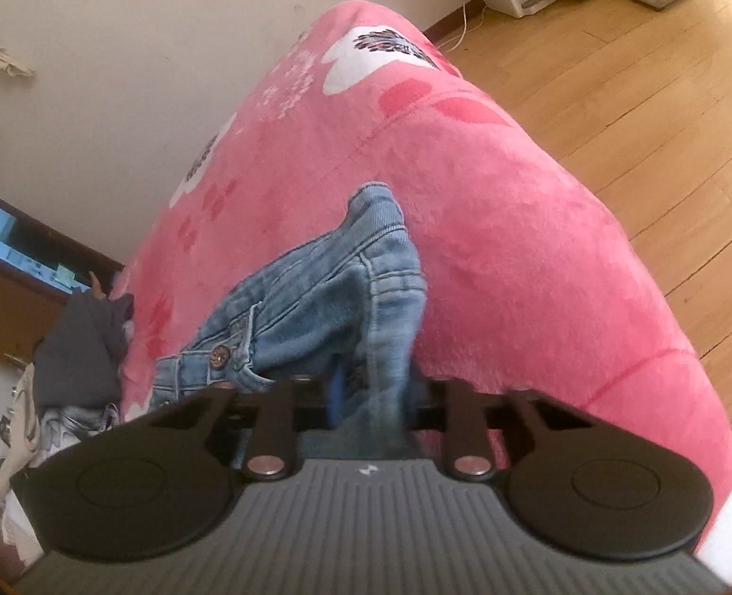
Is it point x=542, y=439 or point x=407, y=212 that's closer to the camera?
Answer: Point x=542, y=439.
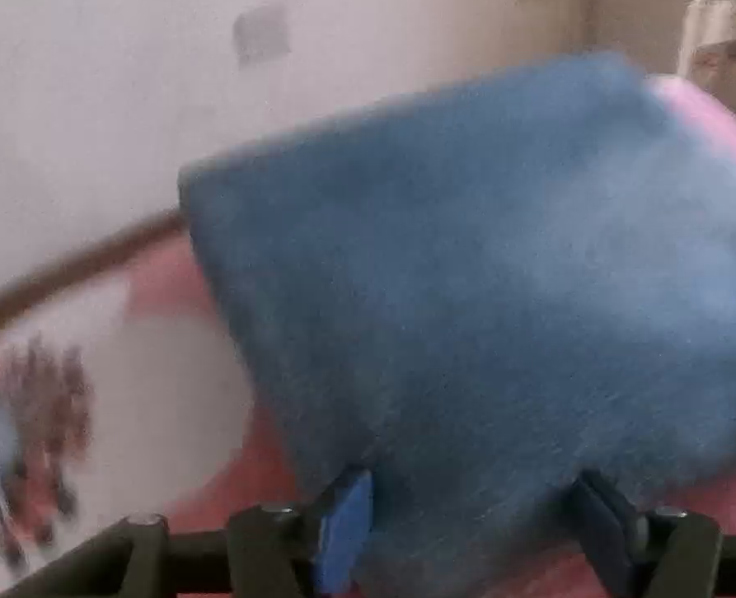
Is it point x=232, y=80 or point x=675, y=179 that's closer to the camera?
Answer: Point x=675, y=179.
